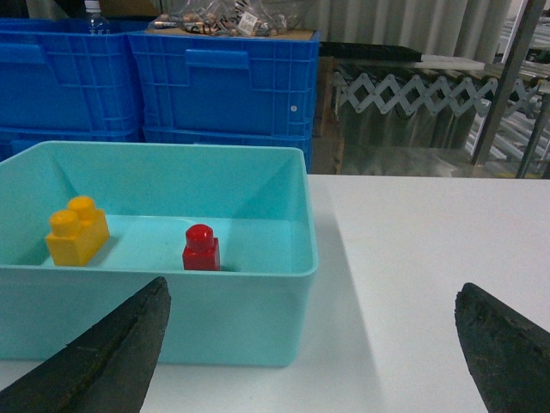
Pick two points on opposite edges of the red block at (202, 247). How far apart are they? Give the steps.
True size ≈ 3.1 cm
Endpoints: (185, 247), (218, 247)
Size in pixels = 218 - 185 = 33 px
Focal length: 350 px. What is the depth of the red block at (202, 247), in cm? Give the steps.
Depth = focal length · true size / size in pixels = 350 · 3.1 / 33 = 32.9 cm
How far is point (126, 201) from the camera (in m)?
0.436
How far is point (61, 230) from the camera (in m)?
0.327
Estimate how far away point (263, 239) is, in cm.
41.1
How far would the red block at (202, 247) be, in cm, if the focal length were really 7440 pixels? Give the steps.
Depth = focal length · true size / size in pixels = 7440 · 3.1 / 33 = 698.9 cm
